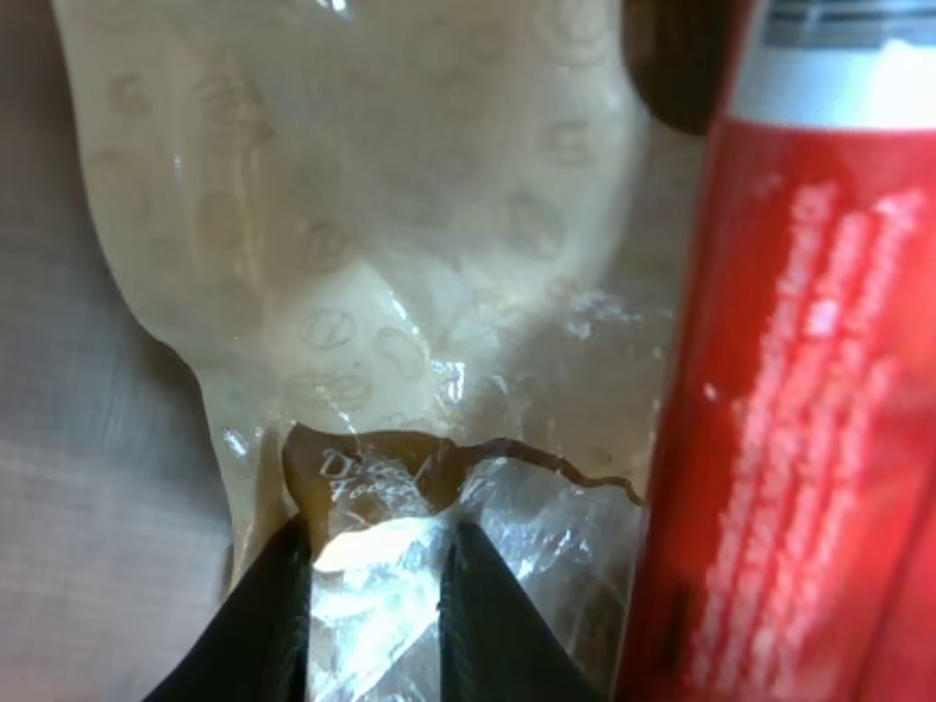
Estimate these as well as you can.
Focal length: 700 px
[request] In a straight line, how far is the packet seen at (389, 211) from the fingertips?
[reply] 0.051 m
